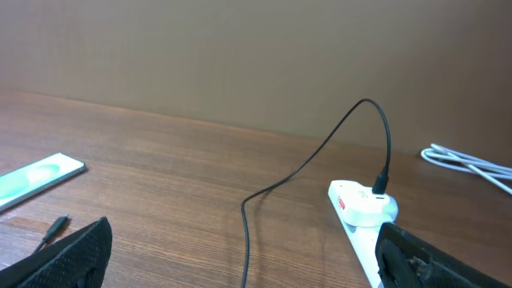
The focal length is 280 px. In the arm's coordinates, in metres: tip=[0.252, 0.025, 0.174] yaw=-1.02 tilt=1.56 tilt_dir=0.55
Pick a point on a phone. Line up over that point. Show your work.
Phone: at (4, 191)
Where the gripper would land: below the image
Gap right in the image ≈ -0.294 m
Gap up in the image ≈ 0.216 m
Image right, in the arm's axes = (cos(yaw), sin(yaw)) = (cos(-1.02), sin(-1.02)) = (0.523, -0.852)
Image up, in the arm's axes = (-sin(yaw), cos(yaw)) = (0.852, 0.523)
Move = gap right × image right + gap up × image up = -0.294 × (0.523, -0.852) + 0.216 × (0.852, 0.523) = (0.030, 0.363) m
New position = tip + move = (0.252, 0.025) + (0.030, 0.363) = (0.282, 0.388) m
Length of the move = √(0.030² + 0.363²) = 0.364 m
Lined up to begin with (within 0.02 m)? 0.364 ≥ 0.02, so no
